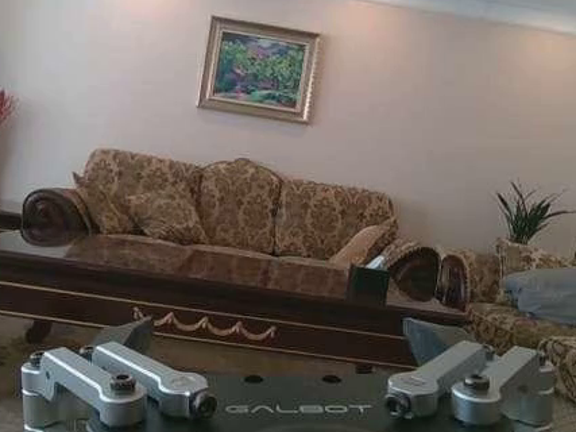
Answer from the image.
In this photo, does the table at (x=193, y=285) lie less than 2.5 meters from the point the shot was taken from? Format: JSON
Answer:
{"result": true}
Which is nearer in depth, the spot at pixel (x=54, y=169) or the spot at pixel (x=62, y=267)? Format: JSON
Answer:
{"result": "spot at pixel (x=62, y=267)"}
What distance is the spot at pixel (x=224, y=303) from the camera at (metres)? Format: JSON
Answer:
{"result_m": 1.7}
Say the depth of the spot at pixel (x=142, y=100). (Unit: metres) Format: JSON
Answer:
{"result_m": 3.6}
Which would the camera see as farther away: the spot at pixel (x=471, y=304) or the spot at pixel (x=429, y=10)? Format: JSON
Answer:
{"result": "spot at pixel (x=429, y=10)"}
What distance is the spot at pixel (x=513, y=297) from the camera at (metres)? Format: JSON
Answer:
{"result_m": 2.4}
